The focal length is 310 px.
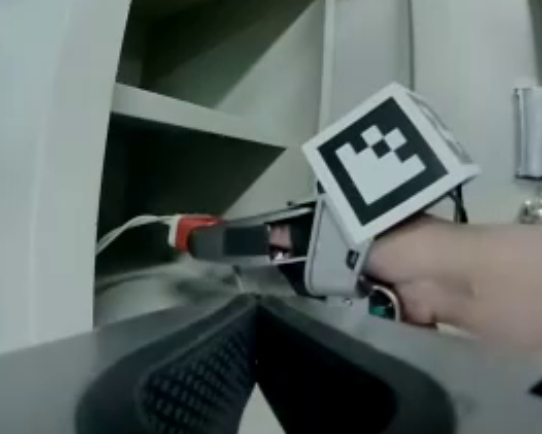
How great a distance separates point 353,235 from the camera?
158mm

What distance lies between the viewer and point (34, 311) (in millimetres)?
117

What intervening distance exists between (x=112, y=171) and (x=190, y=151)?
0.190m

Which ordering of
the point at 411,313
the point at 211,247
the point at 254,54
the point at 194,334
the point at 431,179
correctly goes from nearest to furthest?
the point at 194,334 < the point at 431,179 < the point at 411,313 < the point at 211,247 < the point at 254,54

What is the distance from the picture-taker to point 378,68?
1.002 ft

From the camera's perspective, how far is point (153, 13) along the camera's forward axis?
491mm

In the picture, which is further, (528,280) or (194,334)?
(528,280)

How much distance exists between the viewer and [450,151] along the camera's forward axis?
140mm

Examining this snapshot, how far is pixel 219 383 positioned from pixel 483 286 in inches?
5.69

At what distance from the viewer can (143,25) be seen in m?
0.511

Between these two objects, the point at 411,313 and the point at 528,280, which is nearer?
the point at 528,280

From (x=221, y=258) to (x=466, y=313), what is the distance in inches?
6.23

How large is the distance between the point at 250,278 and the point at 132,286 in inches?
5.95

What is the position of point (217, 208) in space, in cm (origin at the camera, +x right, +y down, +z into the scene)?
(-7.7, -1.1, 45.0)

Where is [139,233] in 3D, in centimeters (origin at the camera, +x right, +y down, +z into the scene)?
(-24.5, 3.7, 56.3)

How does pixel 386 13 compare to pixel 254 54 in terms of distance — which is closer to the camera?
pixel 386 13

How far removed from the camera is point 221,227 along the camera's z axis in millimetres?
220

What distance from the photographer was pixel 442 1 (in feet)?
0.846

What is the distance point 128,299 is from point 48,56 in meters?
0.297

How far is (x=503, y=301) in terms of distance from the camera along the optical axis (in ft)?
0.495

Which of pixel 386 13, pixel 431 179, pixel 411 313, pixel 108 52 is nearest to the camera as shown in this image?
pixel 108 52

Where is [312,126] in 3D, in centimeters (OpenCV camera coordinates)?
(5.0, -10.7, 35.8)

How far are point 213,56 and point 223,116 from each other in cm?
24.1
